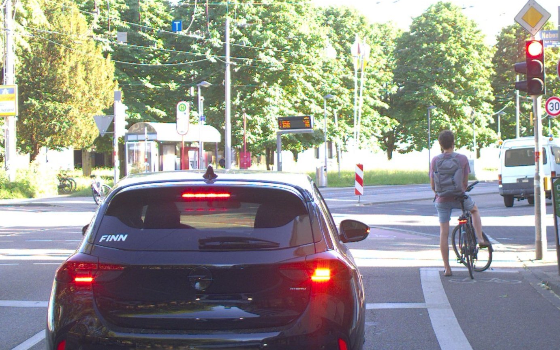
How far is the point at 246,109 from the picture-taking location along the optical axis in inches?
2984

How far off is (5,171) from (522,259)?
3790 cm

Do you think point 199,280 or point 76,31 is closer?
point 199,280

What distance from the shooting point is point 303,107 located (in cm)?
7797

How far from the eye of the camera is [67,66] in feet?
210

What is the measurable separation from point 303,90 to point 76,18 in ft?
61.3

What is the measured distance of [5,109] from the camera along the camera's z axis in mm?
56275

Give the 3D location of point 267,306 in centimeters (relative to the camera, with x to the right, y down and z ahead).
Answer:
(-6, 66, 697)

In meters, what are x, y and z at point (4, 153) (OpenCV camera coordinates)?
(-11.16, -0.87, 56.39)

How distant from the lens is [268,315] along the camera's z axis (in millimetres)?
6930

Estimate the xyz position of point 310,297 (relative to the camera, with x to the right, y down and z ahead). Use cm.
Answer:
(15, 62, 705)

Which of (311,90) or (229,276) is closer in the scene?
(229,276)

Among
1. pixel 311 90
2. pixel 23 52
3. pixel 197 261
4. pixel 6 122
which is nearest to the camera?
pixel 197 261

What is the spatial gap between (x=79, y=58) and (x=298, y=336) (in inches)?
2226

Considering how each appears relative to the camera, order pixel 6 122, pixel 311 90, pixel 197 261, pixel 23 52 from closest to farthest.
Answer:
pixel 197 261 → pixel 23 52 → pixel 6 122 → pixel 311 90

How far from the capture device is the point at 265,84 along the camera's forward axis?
256 feet

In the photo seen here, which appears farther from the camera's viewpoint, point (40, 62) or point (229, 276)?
point (40, 62)

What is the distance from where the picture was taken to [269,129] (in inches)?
3001

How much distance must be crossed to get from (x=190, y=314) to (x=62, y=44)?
57889mm

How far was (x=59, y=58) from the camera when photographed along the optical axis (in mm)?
65544

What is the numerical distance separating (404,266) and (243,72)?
4717 cm

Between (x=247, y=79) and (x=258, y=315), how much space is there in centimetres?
6873

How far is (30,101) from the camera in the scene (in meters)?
54.9
